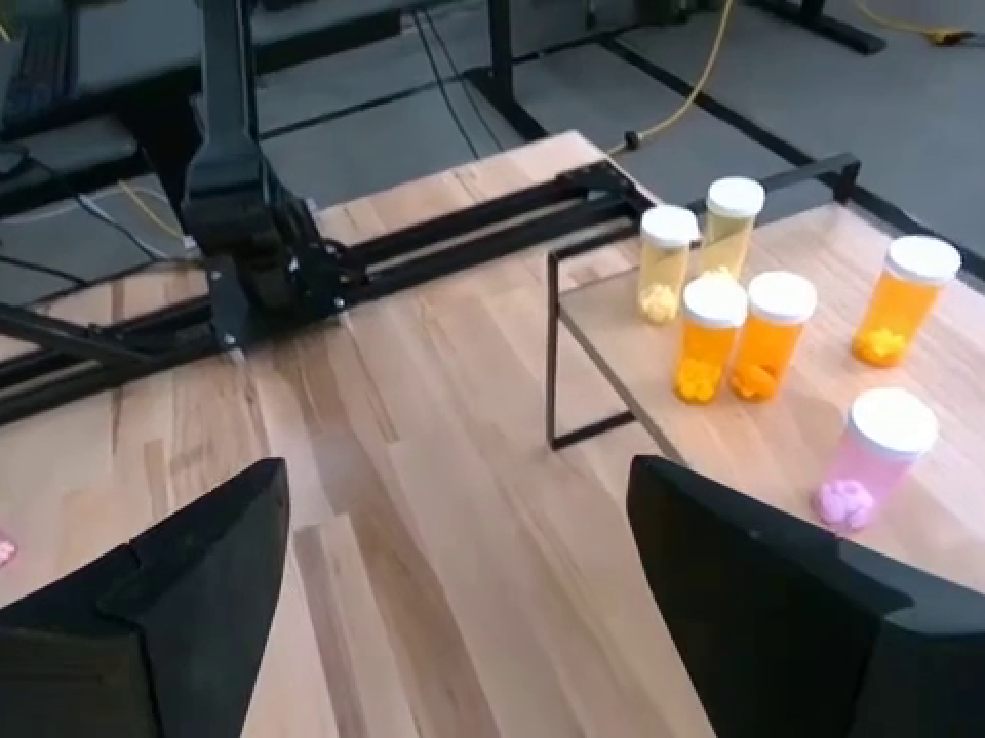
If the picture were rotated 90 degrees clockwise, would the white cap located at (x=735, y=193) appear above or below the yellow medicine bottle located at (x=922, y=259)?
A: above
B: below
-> A
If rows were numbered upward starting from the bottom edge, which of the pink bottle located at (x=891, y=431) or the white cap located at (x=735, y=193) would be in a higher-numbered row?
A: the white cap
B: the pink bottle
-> A
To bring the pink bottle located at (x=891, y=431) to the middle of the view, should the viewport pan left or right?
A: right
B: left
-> A
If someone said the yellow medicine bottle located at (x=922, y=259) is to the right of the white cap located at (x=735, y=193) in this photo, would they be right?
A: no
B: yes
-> B
